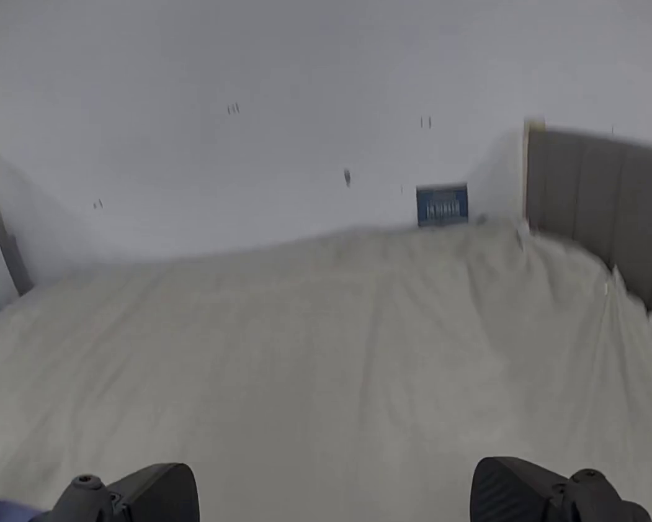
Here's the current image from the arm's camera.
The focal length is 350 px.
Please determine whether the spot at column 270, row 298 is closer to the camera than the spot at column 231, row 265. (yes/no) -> Yes
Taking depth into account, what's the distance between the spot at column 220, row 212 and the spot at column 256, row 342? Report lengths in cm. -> About 73.0 cm
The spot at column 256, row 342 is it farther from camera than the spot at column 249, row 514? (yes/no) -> Yes
